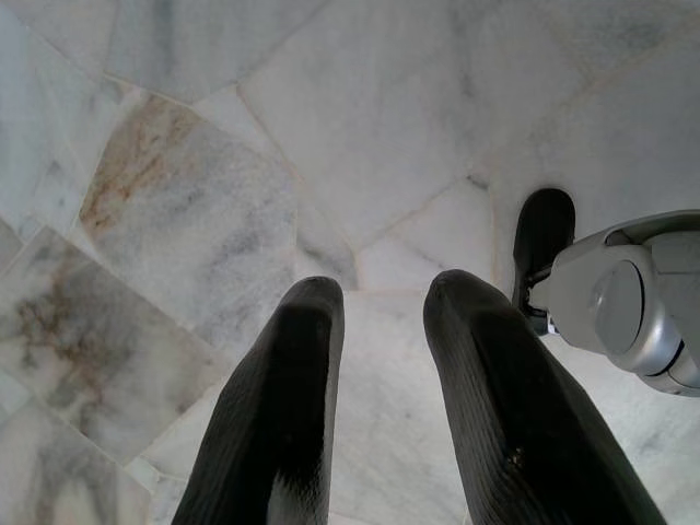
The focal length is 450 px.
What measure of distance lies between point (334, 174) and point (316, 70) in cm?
15.1

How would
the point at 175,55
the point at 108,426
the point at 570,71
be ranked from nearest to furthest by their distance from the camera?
the point at 570,71, the point at 175,55, the point at 108,426

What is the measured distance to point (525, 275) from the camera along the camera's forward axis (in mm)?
580

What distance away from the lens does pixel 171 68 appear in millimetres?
694

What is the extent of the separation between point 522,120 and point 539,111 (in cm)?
2.5

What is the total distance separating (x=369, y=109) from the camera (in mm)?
639

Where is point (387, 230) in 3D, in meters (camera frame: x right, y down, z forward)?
(0.050, -0.045, 0.657)

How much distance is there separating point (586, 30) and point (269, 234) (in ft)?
1.701

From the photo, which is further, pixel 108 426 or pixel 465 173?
pixel 108 426

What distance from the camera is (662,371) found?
25.3 cm

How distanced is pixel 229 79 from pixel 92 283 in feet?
1.429

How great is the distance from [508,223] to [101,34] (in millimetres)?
701

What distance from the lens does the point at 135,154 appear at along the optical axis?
2.402 feet

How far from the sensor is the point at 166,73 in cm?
69.7

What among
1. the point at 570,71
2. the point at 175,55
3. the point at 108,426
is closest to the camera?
the point at 570,71

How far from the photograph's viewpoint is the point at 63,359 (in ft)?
2.732

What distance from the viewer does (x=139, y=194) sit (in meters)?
0.742

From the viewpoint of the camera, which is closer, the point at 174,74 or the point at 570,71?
the point at 570,71

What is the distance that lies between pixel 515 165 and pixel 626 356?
1.311 ft

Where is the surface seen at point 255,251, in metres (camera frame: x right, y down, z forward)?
(-0.155, -0.016, 0.707)

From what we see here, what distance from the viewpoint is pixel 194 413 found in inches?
30.64

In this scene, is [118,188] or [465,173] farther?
[118,188]

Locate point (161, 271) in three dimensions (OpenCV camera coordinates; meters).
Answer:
(-0.325, 0.018, 0.753)
